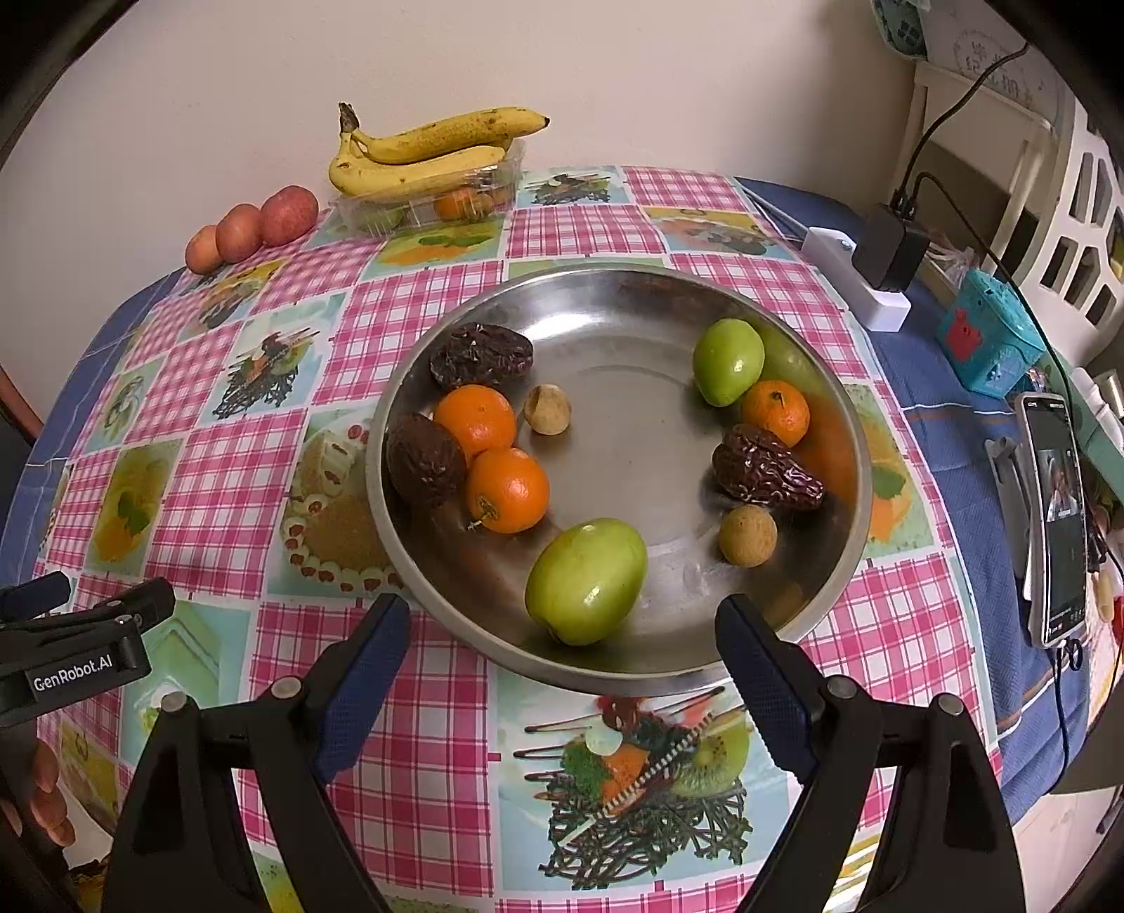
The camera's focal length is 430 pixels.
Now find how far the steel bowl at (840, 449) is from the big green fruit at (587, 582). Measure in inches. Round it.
Around 6 inches
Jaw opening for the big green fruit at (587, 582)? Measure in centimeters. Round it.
Around 4 centimeters
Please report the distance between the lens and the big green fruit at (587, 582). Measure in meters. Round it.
Around 0.14 meters
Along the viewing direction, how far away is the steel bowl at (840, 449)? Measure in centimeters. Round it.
Around 18 centimeters
